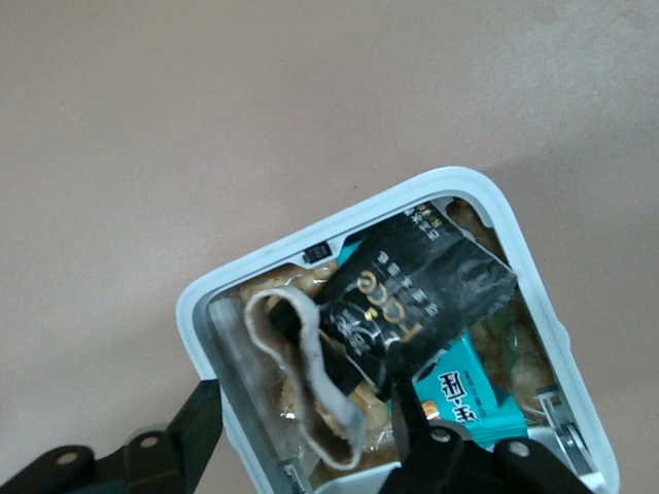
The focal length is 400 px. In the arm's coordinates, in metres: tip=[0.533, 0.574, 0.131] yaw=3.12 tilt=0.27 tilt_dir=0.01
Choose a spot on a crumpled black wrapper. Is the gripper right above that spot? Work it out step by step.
Crumpled black wrapper: at (411, 297)
Going straight down, the gripper lands at: (308, 390)
Offset right in the image ≈ 0.042 m
Offset up in the image ≈ 0.043 m
Image right, in the arm's axes = (cos(yaw), sin(yaw)) = (cos(3.12), sin(3.12)) = (-1.000, 0.022)
Image up, in the arm's axes = (-sin(yaw), cos(yaw)) = (-0.022, -1.000)
Move = offset right * image right + offset up * image up = 0.042 * (-1.000, 0.022) + 0.043 * (-0.022, -1.000) = (-0.043, -0.042) m
Goal = tip + move = (0.533, 0.574) + (-0.043, -0.042) = (0.490, 0.532) m
Length of the move = sqrt((-0.043)^2 + (-0.042)^2) = 0.060 m
Lined up (within 0.02 m)? 0.060 >= 0.02, so no
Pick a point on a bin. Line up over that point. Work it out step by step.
Bin: at (309, 432)
Going straight down, the gripper lands at: (308, 390)
Offset right in the image ≈ 0.000 m
Offset up in the image ≈ -0.020 m
Image right, in the arm's axes = (cos(yaw), sin(yaw)) = (cos(3.12), sin(3.12)) = (-1.000, 0.022)
Image up, in the arm's axes = (-sin(yaw), cos(yaw)) = (-0.022, -1.000)
Move = offset right * image right + offset up * image up = 0.000 * (-1.000, 0.022) + (-0.020) * (-0.022, -1.000) = (0.000, 0.020) m
Goal = tip + move = (0.533, 0.574) + (0.000, 0.020) = (0.533, 0.594) m
Length of the move = sqrt(0.000^2 + 0.020^2) = 0.02000 m
Lined up to begin with (within 0.02 m)? 0.02000 >= 0.02, so no
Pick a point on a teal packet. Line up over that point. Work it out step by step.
Teal packet: at (469, 391)
Going straight down, the gripper lands at: (308, 390)
Offset right in the image ≈ 0.065 m
Offset up in the image ≈ -0.001 m
Image right, in the arm's axes = (cos(yaw), sin(yaw)) = (cos(3.12), sin(3.12)) = (-1.000, 0.022)
Image up, in the arm's axes = (-sin(yaw), cos(yaw)) = (-0.022, -1.000)
Move = offset right * image right + offset up * image up = 0.065 * (-1.000, 0.022) + (-0.001) * (-0.022, -1.000) = (-0.065, 0.002) m
Goal = tip + move = (0.533, 0.574) + (-0.065, 0.002) = (0.468, 0.576) m
Length of the move = sqrt((-0.065)^2 + 0.002^2) = 0.065 m
Lined up to begin with (within 0.02 m)? 0.065 >= 0.02, so no
